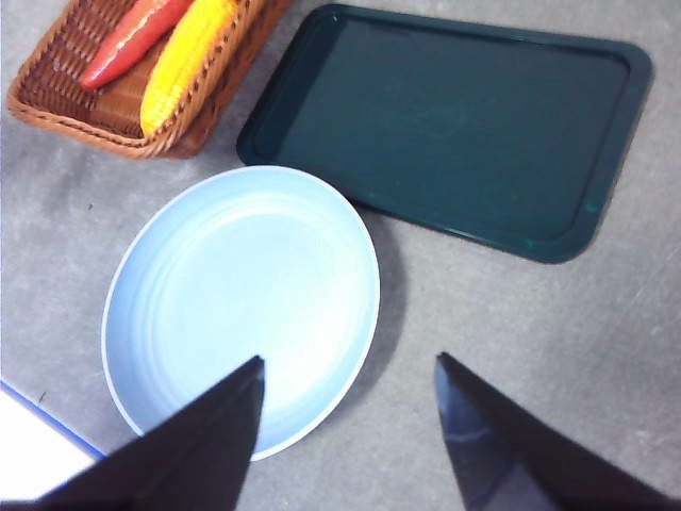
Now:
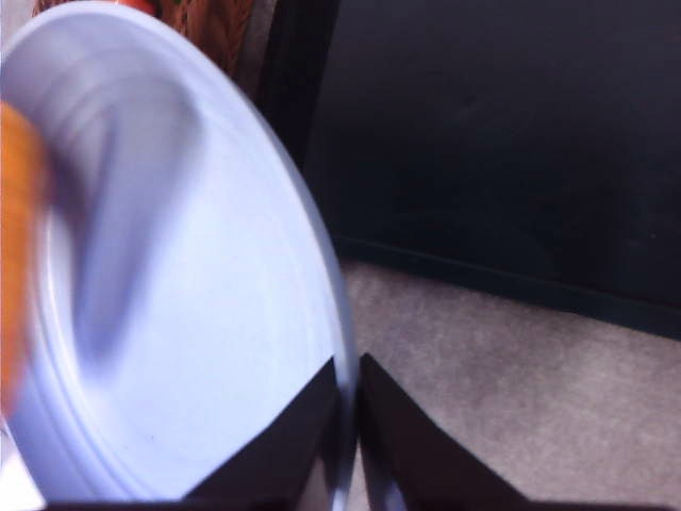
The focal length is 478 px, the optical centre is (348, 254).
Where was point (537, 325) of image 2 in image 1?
[441, 243]
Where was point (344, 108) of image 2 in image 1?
[339, 96]
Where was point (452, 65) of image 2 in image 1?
[418, 87]
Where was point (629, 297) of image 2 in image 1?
[495, 229]
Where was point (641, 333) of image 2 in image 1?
[498, 251]
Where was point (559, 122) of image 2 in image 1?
[474, 131]
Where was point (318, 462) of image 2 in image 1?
on the gripper
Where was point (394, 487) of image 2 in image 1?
on the gripper
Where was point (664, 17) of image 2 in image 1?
[540, 89]
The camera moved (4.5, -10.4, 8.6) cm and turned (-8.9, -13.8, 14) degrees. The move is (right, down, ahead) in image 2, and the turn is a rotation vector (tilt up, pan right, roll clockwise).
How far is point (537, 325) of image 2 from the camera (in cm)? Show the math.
Match in image 1: (441, 243)
Lens distortion: small
Corrected for the turn = (441, 243) rotated by (8.9, 13.8, -14) degrees = (555, 125)
Parallax in y = 125 - 325 = -200 px
Pixels from centre = 125 - 254 = -129 px
Depth = (focal length * move down - pixels from centre * move ahead) / parallax = (478 * (-10.4) - (-129) * 8.6) / (-200) = (-4971.2 - (-1109.4)) / (-200) = -3861.8 / (-200) = 19.3 cm
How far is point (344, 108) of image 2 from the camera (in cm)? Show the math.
Match in image 1: (339, 96)
Lens distortion: small
Corrected for the turn = (339, 96) rotated by (8.9, 13.8, -14) degrees = (407, -1)
Parallax in y = -1 - 108 = -109 px
Pixels from centre = -1 - 254 = -255 px
Depth = (focal length * move down - pixels from centre * move ahead) / parallax = (478 * (-10.4) - (-255) * 8.6) / (-109) = (-4971.2 - (-2193)) / (-109) = -2778.2 / (-109) = 25.5 cm
